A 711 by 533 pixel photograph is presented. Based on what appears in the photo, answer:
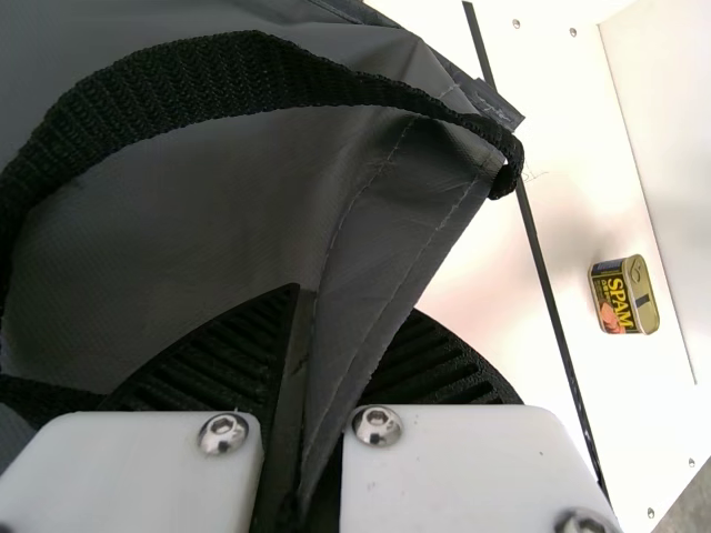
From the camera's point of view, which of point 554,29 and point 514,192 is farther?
point 554,29

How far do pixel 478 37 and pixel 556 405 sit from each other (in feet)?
1.436

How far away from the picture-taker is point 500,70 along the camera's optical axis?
523 millimetres

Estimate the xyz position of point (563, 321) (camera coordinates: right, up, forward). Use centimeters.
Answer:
(24.9, -7.4, 51.6)

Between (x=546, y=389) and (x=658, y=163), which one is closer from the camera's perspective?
(x=546, y=389)

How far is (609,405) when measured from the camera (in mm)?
538

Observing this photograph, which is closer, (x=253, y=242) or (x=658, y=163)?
(x=253, y=242)

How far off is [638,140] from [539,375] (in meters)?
0.428

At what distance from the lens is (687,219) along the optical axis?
2.064 feet

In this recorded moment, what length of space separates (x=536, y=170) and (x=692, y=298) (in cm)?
35.6

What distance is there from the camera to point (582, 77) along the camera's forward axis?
0.621 metres

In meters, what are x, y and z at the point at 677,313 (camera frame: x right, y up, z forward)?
(0.501, -0.084, 0.668)

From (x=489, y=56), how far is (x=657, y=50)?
0.965 ft

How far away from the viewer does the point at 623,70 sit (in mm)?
655

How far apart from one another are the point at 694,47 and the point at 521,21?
242 mm

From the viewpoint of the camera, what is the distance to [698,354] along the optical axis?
2.174 feet

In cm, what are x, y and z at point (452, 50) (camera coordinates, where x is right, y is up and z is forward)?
(10.9, 23.5, 48.3)

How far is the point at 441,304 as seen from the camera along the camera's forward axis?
0.420 metres

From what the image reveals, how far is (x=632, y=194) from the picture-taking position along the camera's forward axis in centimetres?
64.9

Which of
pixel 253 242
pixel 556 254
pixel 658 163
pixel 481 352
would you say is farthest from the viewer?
pixel 658 163

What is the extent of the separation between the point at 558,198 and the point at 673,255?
0.266 meters

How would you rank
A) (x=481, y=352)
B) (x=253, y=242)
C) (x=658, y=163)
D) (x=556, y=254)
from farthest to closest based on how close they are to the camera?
(x=658, y=163) > (x=556, y=254) > (x=481, y=352) > (x=253, y=242)

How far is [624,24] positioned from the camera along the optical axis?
64.3 centimetres
